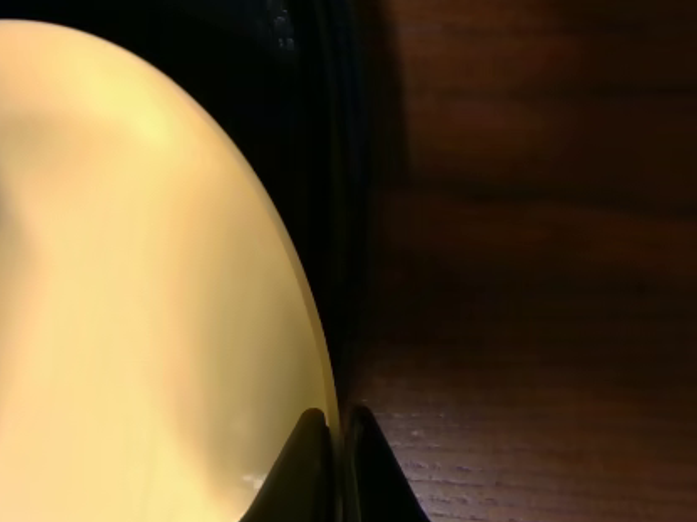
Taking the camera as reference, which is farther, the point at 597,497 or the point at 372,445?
the point at 597,497

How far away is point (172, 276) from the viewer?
120mm

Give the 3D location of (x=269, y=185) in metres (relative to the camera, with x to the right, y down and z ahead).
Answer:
(-0.020, -0.020, 0.140)

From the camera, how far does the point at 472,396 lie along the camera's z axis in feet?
0.440

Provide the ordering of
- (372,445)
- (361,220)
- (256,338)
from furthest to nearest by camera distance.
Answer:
(361,220)
(256,338)
(372,445)

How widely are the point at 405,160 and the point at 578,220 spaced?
0.044 m

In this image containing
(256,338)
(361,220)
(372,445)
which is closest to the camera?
(372,445)

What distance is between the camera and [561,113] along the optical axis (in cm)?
13.5

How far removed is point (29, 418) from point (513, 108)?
0.461ft

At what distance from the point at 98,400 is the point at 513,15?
0.138 meters

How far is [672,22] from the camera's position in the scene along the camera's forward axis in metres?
0.134

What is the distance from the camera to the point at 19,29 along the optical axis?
12.3 centimetres

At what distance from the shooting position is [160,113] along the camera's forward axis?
0.124 meters

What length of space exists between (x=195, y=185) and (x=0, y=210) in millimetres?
56

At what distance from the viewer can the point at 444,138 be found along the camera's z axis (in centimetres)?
13.8

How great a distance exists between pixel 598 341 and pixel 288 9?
0.114m

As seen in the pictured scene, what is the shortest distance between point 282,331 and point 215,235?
0.026 m

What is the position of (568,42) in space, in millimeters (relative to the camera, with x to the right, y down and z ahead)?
(55, -54, 136)

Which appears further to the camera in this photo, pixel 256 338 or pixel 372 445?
pixel 256 338

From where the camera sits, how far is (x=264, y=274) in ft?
0.372

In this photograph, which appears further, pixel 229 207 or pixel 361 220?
pixel 361 220

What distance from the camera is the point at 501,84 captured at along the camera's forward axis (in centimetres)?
13.7

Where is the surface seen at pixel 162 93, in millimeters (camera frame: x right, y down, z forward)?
(-43, -38, 122)
